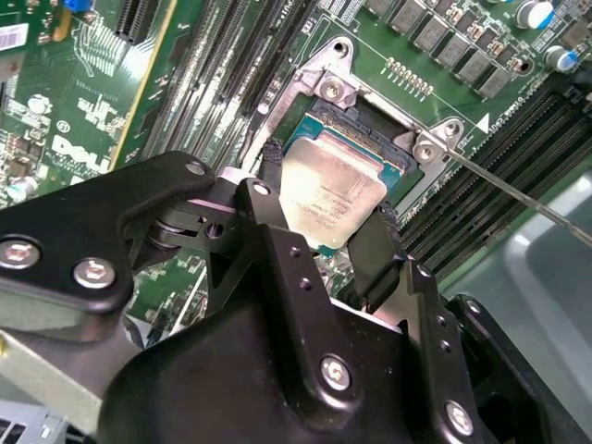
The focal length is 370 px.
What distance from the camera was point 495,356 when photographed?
0.317 feet

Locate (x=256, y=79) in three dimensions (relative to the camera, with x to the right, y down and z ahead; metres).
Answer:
(-0.014, -0.054, 0.140)

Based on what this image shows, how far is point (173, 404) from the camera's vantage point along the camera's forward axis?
0.051m

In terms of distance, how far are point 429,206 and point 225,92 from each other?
0.334 ft

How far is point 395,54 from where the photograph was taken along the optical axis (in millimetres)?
134

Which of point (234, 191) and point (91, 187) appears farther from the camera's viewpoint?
point (234, 191)

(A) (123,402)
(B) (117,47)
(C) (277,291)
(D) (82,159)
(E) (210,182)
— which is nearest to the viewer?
(A) (123,402)

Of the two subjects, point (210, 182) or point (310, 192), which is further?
point (310, 192)

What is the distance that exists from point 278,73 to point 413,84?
52 mm

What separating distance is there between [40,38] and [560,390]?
8.44 inches

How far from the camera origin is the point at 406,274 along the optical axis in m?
0.117

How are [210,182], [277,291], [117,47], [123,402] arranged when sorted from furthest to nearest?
[117,47]
[210,182]
[277,291]
[123,402]

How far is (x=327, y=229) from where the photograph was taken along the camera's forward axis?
15.3cm

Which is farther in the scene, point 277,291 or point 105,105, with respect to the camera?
point 105,105

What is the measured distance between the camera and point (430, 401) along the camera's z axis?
0.223 ft

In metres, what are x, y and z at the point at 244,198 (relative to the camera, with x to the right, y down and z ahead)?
(-0.014, -0.006, 0.106)

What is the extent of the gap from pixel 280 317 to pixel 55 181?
0.504ft

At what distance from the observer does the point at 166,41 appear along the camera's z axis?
109mm

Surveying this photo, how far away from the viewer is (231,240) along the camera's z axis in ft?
0.353

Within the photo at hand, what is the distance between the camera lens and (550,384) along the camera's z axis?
0.134 m

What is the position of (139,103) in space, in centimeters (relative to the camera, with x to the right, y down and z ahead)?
(-5.0, -3.7, 11.7)

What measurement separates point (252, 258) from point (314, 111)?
3.05 inches
